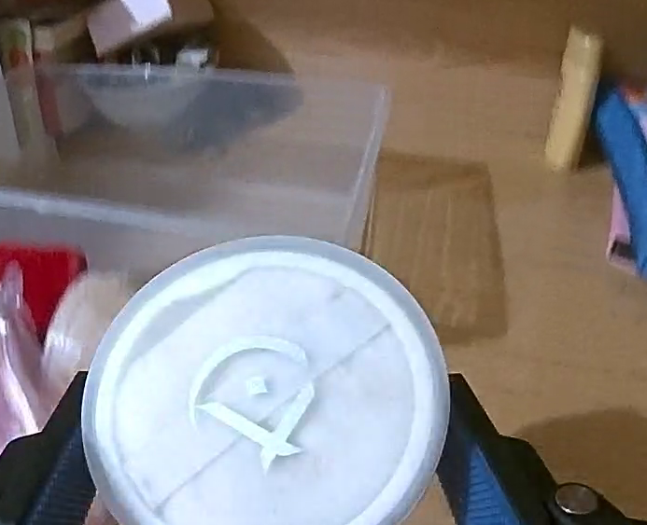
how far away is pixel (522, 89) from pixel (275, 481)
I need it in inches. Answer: 15.8
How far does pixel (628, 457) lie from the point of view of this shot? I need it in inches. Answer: 8.7
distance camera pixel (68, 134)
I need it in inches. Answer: 15.5
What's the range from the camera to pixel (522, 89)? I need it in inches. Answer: 16.3
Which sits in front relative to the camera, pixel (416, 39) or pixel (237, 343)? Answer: pixel (237, 343)
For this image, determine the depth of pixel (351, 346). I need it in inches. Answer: 3.9
